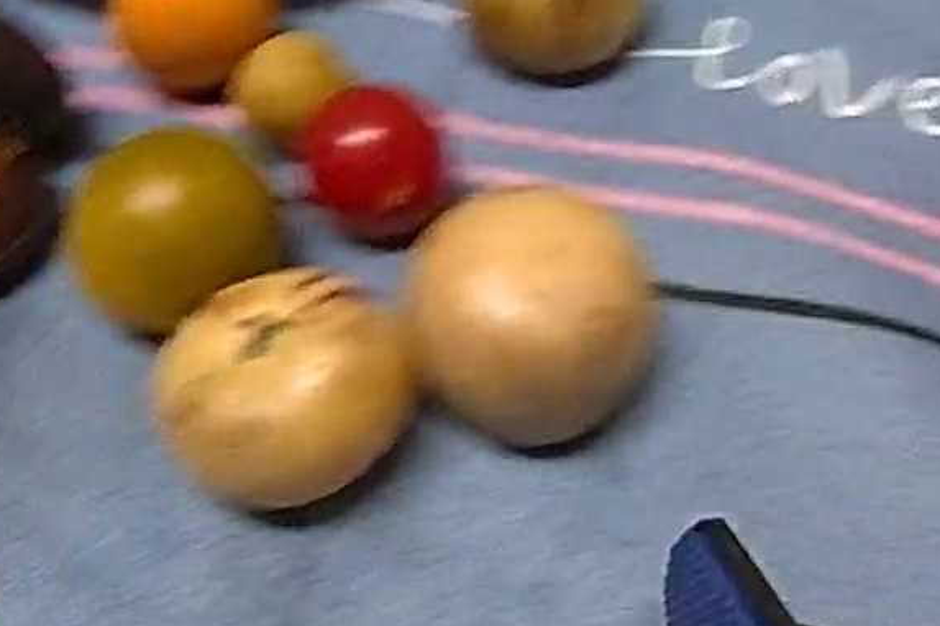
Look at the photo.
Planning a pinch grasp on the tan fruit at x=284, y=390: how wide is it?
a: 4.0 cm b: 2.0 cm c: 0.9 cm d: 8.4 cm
a

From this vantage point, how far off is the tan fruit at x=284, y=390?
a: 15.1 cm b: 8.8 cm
a

